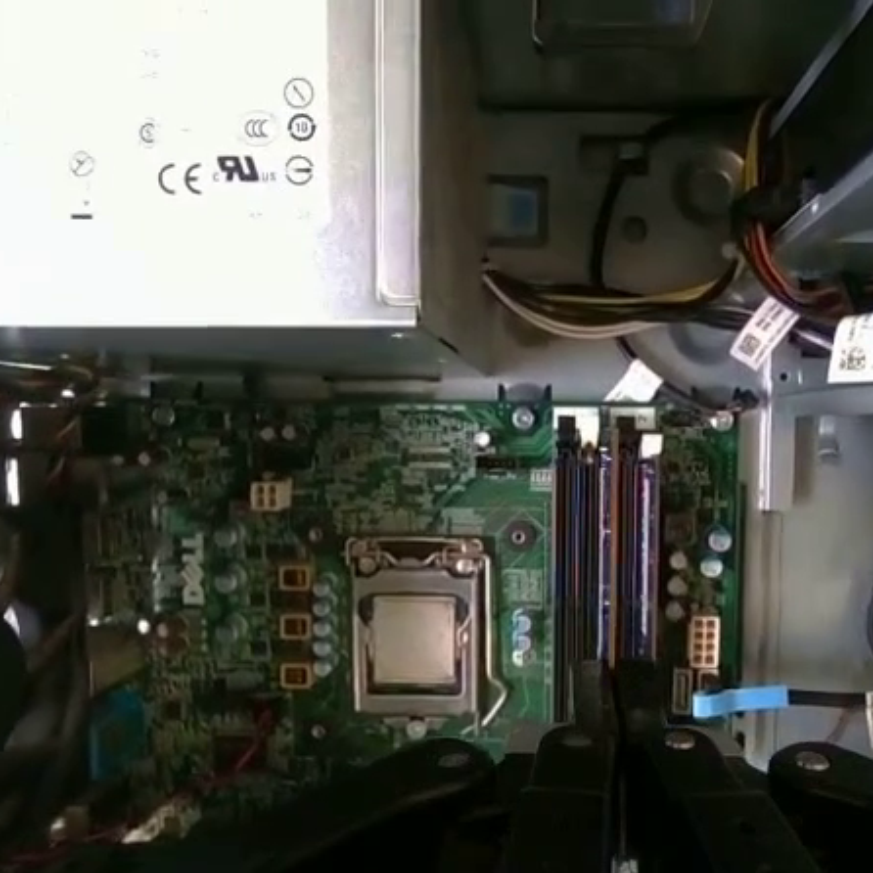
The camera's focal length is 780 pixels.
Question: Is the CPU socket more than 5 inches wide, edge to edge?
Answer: Nope

